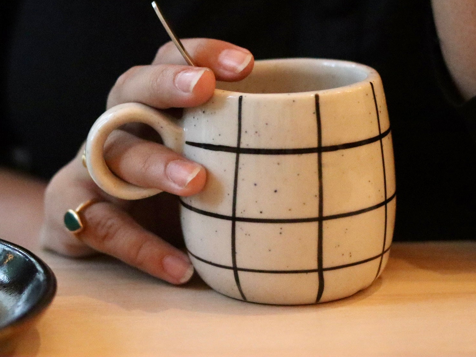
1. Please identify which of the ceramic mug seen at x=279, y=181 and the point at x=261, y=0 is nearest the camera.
The ceramic mug seen at x=279, y=181 is in front.
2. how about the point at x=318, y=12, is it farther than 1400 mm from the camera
nope
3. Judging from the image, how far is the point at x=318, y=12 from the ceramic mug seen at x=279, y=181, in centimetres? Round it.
It comes to 20 cm.
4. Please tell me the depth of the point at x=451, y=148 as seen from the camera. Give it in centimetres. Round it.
Somewhere near 59 cm.
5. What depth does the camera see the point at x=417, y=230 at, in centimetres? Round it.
60 cm from the camera.
